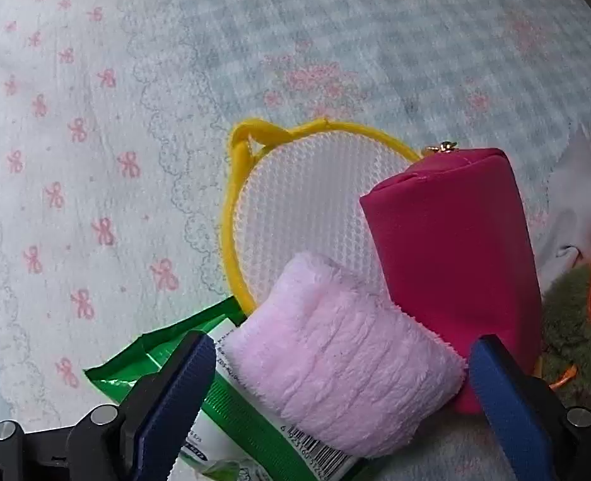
Estimate how far from the lens the green wipes packet at [255, 442] is. Write numbers in words.
Twelve centimetres.

Please tell me whether the folded pink fluffy towel at [344, 360] or the white bow-print cover at [47, 165] is farther from the camera.
The white bow-print cover.

Do you think the checked floral cover at [280, 7] or the spot at [333, 413] is closer to the camera?
The spot at [333, 413].

In this image, which is closer: the light grey cloth at [577, 209] or the magenta pouch at [457, 253]?
The magenta pouch.

Distance, the white bow-print cover at [47, 165] to the magenta pouch at [457, 253]? Write numbers in words.
Twenty-one centimetres.

Which of the two, the spot at [395, 431] or the spot at [158, 468], is further from the camera?
The spot at [395, 431].

How far does the checked floral cover at [280, 7] sit from the light grey cloth at [577, 209]? Write numbers in words.
Twenty-two centimetres.

